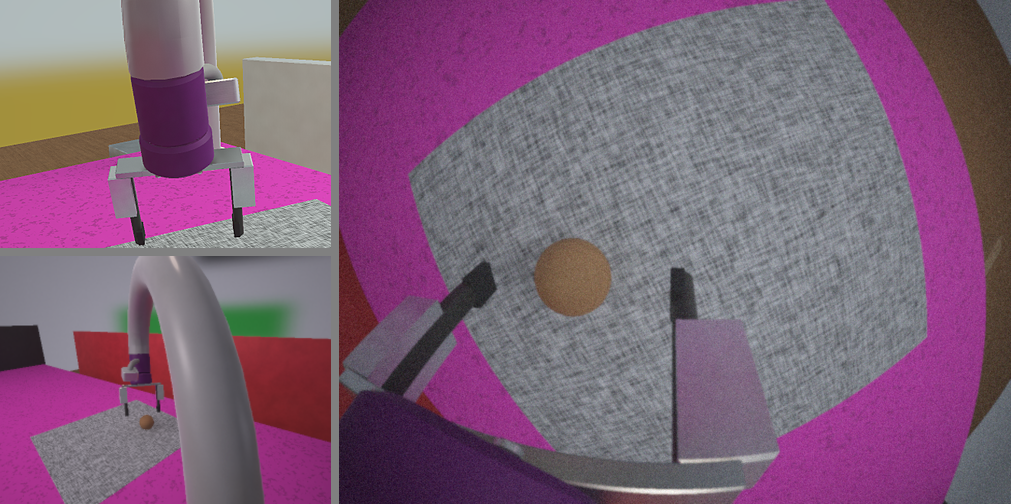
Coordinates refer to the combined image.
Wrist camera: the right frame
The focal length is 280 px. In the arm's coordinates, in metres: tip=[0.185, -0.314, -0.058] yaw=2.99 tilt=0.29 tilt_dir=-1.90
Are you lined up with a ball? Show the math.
Ball: at (572, 277)
Where the gripper would land: (581, 272)
Error right in the picture ≈ -0.004 m
Error up in the picture ≈ -0.003 m
Picture right, in the arm's axes = (cos(yaw), sin(yaw)) = (cos(2.99), sin(2.99)) = (-0.989, 0.151)
Picture up, in the arm's axes = (-sin(yaw), cos(yaw)) = (-0.151, -0.989)
Move = error right × picture right + error up × picture up = -0.004 × (-0.989, 0.151) + (-0.003) × (-0.151, -0.989) = (0.004, 0.002) m
Target = tip + move = (0.185, -0.314) + (0.004, 0.002) = (0.189, -0.312) m
Length of the move = √(0.004² + 0.002²) = 0.004 m
Lined up (within 0.02 m)? 0.004 < 0.02, so yes
